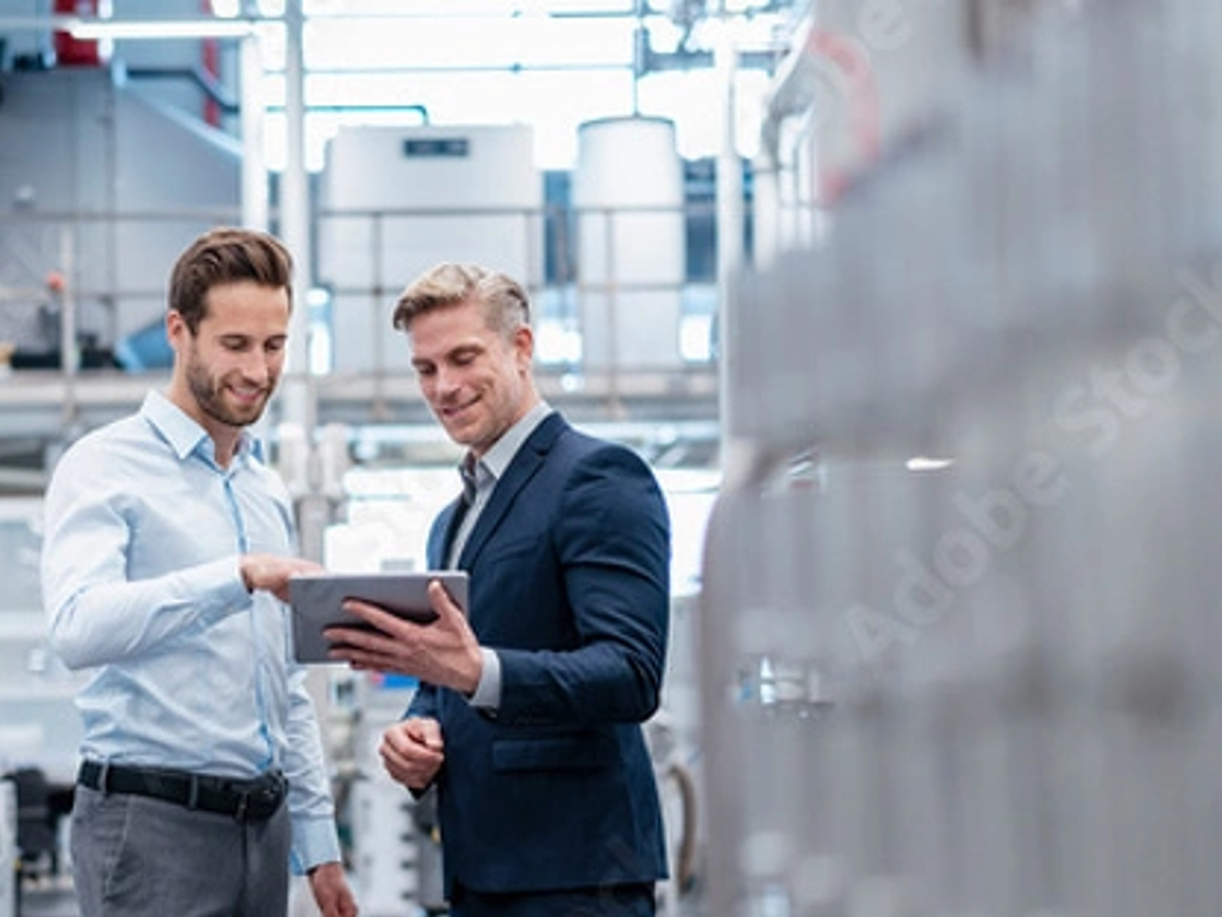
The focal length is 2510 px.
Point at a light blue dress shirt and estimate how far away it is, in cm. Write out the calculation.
Pixel: (183, 612)
Endpoints: (113, 424), (301, 871)
Apparent span = sqrt((301 - 113)^2 + (871 - 424)^2) = 485 px
Real span ≈ 72.2 cm
Distance from the camera = focal length * real span / apparent span = 2510 * 72.2 / 485 = 373.7 cm
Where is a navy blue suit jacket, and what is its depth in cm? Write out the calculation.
Pixel: (556, 674)
Endpoints: (539, 886), (580, 433)
Apparent span = sqrt((580 - 539)^2 + (886 - 433)^2) = 455 px
Real span ≈ 65.9 cm
Distance from the camera = focal length * real span / apparent span = 2510 * 65.9 / 455 = 363.5 cm
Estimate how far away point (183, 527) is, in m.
3.780
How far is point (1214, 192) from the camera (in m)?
2.376
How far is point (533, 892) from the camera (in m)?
3.577
